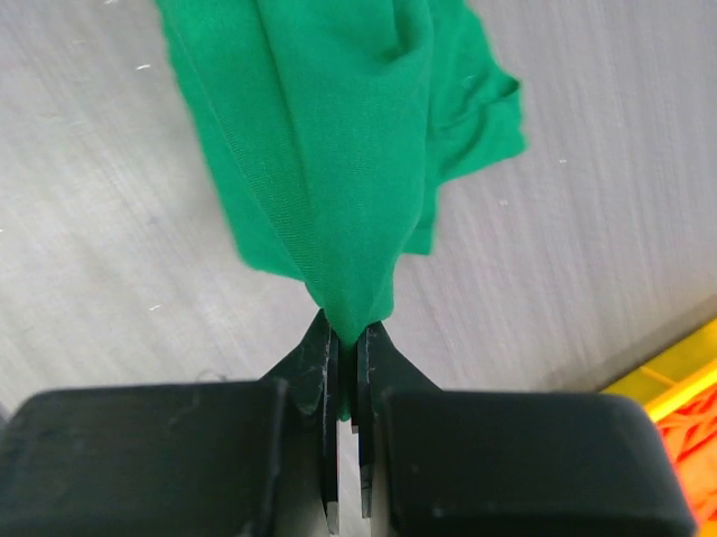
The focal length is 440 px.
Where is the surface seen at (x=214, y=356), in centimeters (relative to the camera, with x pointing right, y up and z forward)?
(-10.1, -6.1, 30.3)

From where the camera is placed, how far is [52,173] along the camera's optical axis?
247 millimetres

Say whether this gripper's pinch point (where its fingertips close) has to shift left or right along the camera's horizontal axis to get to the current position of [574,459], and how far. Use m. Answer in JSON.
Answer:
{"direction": "right", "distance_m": 0.018}

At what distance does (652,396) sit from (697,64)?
0.982 ft

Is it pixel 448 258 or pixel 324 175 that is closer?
pixel 324 175

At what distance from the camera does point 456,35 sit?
0.296 metres

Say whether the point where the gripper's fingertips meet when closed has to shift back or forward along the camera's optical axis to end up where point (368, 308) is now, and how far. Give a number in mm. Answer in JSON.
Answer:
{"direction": "back", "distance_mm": 24}

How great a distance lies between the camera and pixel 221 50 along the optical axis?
0.442 feet

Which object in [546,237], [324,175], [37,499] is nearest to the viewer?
[37,499]

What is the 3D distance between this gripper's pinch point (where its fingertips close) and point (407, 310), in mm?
200

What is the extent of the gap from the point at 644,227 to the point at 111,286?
17.57 inches

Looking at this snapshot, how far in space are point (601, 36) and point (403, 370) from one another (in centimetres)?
37.2

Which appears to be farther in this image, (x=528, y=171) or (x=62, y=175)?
(x=528, y=171)

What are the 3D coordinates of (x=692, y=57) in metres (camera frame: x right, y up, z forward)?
(0.289, 0.183, 0.378)

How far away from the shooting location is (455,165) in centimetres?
31.6

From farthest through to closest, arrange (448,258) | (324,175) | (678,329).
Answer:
1. (678,329)
2. (448,258)
3. (324,175)

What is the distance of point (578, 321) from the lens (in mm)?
408

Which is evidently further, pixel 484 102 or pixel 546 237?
pixel 546 237

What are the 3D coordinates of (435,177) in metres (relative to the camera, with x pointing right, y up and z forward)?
(0.054, 0.065, 0.315)

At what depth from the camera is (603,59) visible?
349mm

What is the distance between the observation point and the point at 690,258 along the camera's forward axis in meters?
0.439

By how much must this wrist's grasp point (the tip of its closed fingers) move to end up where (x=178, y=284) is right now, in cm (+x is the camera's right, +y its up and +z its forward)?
(-11.5, 0.7, 13.4)

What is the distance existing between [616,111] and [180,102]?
0.341 m

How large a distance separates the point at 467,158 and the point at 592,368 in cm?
25.9

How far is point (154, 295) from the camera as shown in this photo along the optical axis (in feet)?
0.920

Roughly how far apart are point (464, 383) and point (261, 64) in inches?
12.49

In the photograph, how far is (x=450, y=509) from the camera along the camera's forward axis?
0.103 feet
